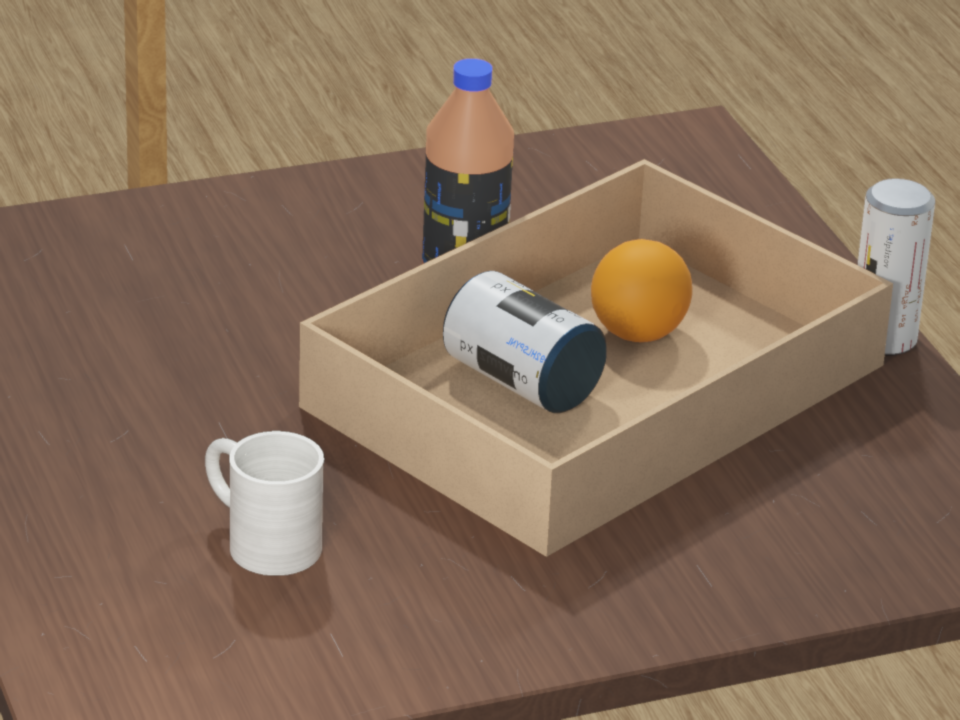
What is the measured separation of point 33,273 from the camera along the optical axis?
2.667m

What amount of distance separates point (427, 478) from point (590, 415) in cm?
15.5

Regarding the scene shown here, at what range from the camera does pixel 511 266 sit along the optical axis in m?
2.631

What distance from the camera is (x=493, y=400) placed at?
8.303ft

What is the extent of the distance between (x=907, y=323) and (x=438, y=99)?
2.294 metres

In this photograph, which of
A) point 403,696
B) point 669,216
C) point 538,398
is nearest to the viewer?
point 403,696

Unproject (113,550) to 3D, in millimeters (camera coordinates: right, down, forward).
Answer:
(-259, 135, 2353)

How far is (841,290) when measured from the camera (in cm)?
259.6

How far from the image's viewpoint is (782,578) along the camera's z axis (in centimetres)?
235.6

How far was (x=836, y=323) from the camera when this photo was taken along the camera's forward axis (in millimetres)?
2524

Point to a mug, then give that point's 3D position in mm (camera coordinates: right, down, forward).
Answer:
(271, 500), at (-144, 97, 2302)

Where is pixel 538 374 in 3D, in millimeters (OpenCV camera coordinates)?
(44, 11, 2478)

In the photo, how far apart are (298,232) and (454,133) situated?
0.675 feet

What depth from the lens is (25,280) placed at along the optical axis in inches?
104.62

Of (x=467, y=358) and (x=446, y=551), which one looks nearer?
(x=446, y=551)

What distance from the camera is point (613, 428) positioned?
2505mm

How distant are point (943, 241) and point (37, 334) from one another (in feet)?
7.167

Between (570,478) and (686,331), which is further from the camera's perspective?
(686,331)
